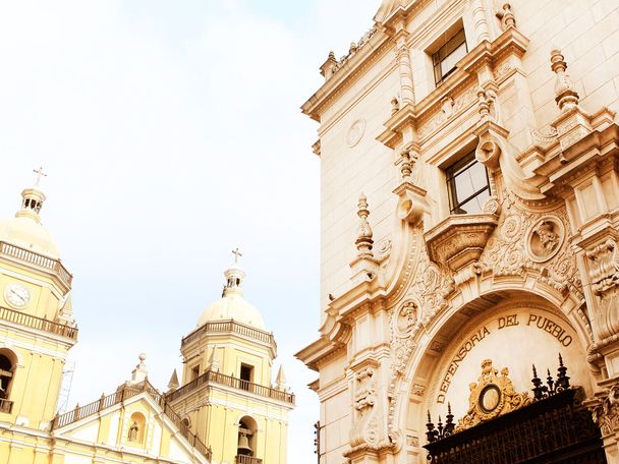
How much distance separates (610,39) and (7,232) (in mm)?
33146

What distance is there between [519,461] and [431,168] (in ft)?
21.5

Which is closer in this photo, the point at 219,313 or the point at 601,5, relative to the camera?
the point at 601,5

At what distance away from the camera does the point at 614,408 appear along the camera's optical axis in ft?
27.2

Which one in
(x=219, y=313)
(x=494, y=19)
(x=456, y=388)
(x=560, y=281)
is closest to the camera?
(x=560, y=281)

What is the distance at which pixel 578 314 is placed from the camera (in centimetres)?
970

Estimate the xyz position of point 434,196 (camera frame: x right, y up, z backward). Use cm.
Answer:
(254, 71, -1388)

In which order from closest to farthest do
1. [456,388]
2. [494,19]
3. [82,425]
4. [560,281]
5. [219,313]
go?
[560,281]
[456,388]
[494,19]
[82,425]
[219,313]

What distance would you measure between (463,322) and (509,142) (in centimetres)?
335

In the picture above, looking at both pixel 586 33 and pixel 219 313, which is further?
pixel 219 313

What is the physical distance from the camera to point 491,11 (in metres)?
14.7

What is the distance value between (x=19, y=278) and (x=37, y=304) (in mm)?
1678

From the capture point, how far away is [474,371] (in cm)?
1180

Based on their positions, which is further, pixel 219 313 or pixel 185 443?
pixel 219 313

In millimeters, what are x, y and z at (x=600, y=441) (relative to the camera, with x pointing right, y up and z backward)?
(3828, -2758, -8899)

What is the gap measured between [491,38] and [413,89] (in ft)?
7.86

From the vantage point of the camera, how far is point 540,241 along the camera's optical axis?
35.7 feet

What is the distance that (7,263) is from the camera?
34.8 m

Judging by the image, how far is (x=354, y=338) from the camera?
45.2ft

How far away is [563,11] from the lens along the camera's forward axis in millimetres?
12864

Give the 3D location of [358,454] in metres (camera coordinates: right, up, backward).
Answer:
(0.89, -3.99, -11.99)

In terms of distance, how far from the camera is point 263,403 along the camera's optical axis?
136 ft

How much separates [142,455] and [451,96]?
28.1m
